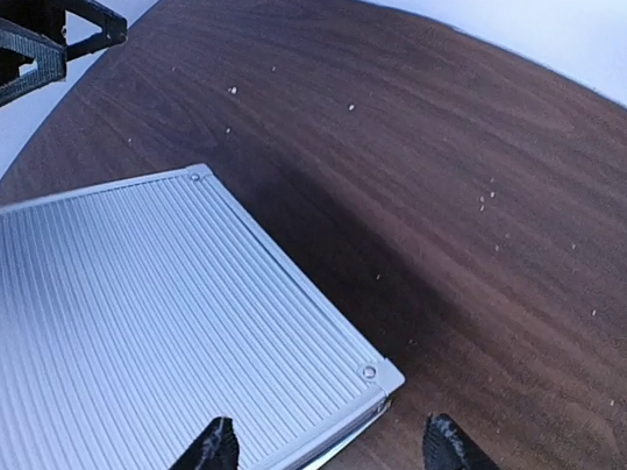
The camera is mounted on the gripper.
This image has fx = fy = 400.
Q1. Camera-to-spot at pixel (418, 441) range? Answer in centimeters.
A1. about 21.6cm

Q2. Camera-to-spot at pixel (258, 468) range? Answer in centimeters.
A2. about 14.3cm

Q3. Camera-to-spot at pixel (100, 166) range? Answer in centimeters.
A3. about 42.6cm

Q4. Camera-to-spot at pixel (50, 90) range? Answer in centimeters.
A4. about 54.2cm

Q5. Camera-to-spot at pixel (269, 468) range? Answer in centimeters.
A5. about 14.3cm

